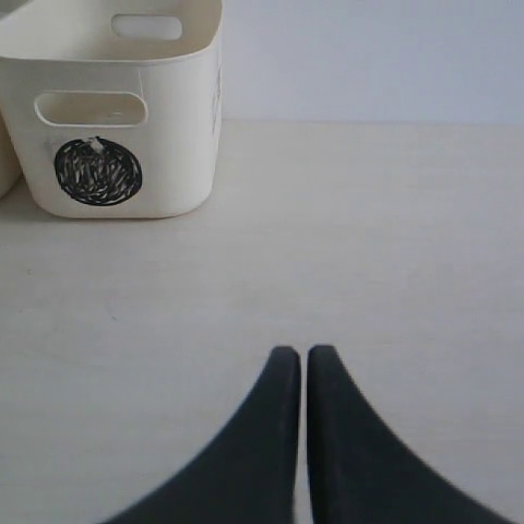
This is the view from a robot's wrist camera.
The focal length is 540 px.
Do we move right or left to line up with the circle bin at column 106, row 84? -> left
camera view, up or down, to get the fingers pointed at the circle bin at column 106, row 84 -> up
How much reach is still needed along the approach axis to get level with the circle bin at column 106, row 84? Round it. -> approx. 12 in
